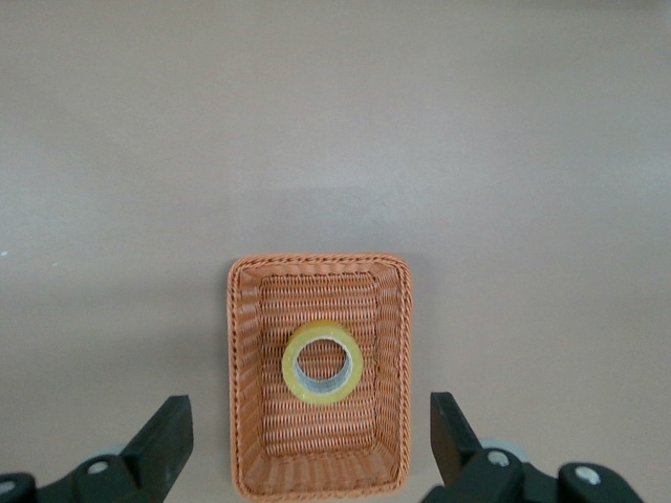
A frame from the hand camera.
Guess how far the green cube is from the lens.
I can't find the green cube in this picture.
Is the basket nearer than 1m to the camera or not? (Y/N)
Y
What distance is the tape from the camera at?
0.600m
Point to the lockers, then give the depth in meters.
I can't find the lockers in this picture.
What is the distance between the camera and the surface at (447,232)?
0.601m
